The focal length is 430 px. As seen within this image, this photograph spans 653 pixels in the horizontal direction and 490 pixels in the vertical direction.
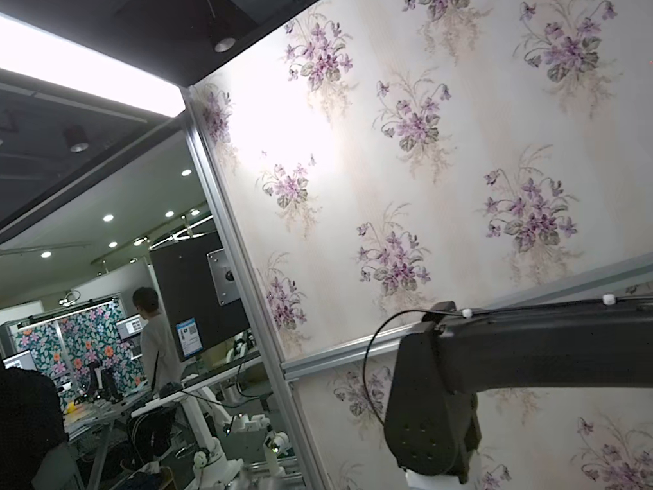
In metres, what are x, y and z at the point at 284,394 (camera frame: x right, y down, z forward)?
(-0.080, 0.250, 0.766)

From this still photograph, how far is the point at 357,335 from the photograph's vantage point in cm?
76.4

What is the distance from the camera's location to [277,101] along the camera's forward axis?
0.753m

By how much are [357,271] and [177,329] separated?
353mm

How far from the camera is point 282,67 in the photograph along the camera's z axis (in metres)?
0.744

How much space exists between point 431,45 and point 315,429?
623mm

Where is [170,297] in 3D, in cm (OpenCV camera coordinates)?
(-30.4, 9.5, 79.3)

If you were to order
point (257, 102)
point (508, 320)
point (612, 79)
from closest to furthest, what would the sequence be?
point (508, 320), point (612, 79), point (257, 102)

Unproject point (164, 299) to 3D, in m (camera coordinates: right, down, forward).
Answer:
(-0.312, 0.098, 0.783)

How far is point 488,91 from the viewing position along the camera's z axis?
0.687 m

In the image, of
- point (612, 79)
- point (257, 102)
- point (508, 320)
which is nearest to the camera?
point (508, 320)

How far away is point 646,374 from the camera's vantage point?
31.9 cm

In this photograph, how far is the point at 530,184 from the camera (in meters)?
0.688

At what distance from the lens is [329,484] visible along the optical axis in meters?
0.794

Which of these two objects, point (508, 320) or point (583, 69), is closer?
point (508, 320)

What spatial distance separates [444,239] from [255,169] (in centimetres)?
33.4

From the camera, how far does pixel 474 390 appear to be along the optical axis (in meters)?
0.368

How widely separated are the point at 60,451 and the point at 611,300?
7.631 feet

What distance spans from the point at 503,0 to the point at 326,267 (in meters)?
0.441

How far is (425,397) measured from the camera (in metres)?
0.370

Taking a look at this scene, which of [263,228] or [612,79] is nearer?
[612,79]

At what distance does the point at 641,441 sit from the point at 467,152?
452mm
